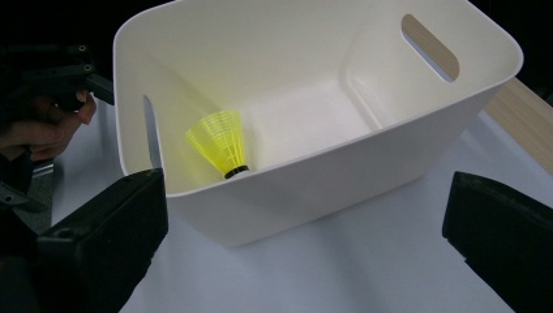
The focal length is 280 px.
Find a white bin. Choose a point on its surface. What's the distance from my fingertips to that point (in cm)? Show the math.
Where the fingertips would meet: at (298, 173), depth: about 11.2 cm
White bin: at (356, 95), depth: about 35.5 cm
Ahead = object depth - fingertip depth = 35.5 - 11.2 = 24.3 cm
Right of the fingertips: about 9.2 cm
Down from the fingertips: about -8.2 cm
Distance = sqrt(ahead^2 + right^2 + down^2) = sqrt(24.3^2 + 9.2^2 + (-8.2)^2) = 27.2 cm
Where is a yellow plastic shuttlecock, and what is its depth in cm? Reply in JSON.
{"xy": [214, 136], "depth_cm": 28.5}
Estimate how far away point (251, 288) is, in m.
0.257
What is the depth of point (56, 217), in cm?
30.7
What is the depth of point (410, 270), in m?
0.253
